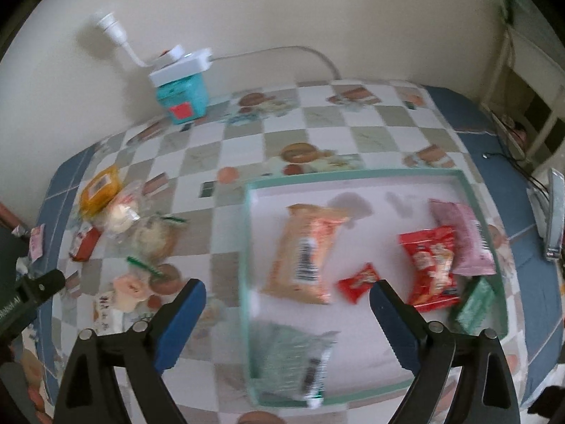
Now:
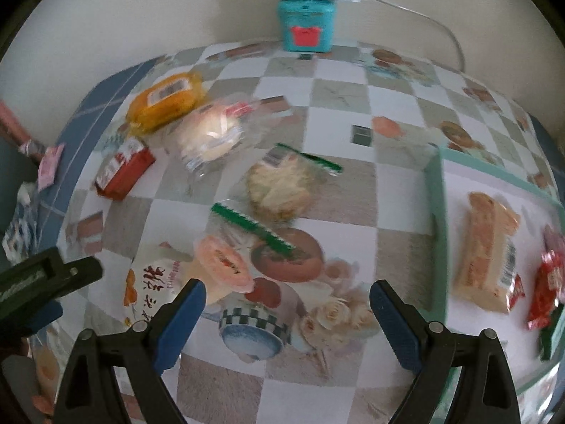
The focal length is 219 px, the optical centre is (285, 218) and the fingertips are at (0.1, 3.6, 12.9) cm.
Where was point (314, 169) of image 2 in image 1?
[168, 226]
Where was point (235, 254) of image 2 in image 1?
[139, 282]
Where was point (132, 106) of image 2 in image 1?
[81, 198]
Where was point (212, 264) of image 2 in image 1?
[122, 288]
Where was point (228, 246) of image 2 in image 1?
[136, 278]
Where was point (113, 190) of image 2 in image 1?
[80, 257]
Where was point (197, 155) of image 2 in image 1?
[114, 230]
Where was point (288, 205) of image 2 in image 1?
[156, 251]
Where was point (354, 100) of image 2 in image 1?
[208, 160]
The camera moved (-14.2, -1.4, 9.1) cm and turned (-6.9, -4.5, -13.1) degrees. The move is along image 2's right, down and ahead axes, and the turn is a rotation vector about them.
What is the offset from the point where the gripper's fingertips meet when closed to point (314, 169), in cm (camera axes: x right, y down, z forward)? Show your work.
Match in image 1: (168, 226)
Lens distortion: too large to triangulate
Depth: about 16.0 cm
Right of the camera = (x - centre x) * depth / focal length = (314 - 285) * 16.0 / 219 = 2.1 cm
Down from the camera = (y - centre y) * depth / focal length = (169 - 218) * 16.0 / 219 = -3.6 cm
Offset = (right, down, depth) - fingertips = (2.1, -3.6, 16.0) - (0.1, 3.6, 12.9) = (2.0, -7.2, 3.1) cm
Is that point where the fingertips would close? no
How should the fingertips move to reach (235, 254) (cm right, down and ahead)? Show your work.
Match in image 1: (139, 282)
Lens distortion: too large to triangulate
Depth: about 15.1 cm
Right of the camera: about -3.6 cm
Down from the camera: about 2.5 cm
Offset = (right, down, depth) - fingertips = (-3.6, 2.5, 15.1) - (0.1, 3.6, 12.9) = (-3.7, -1.1, 2.2) cm
Is that point where the fingertips would close? no
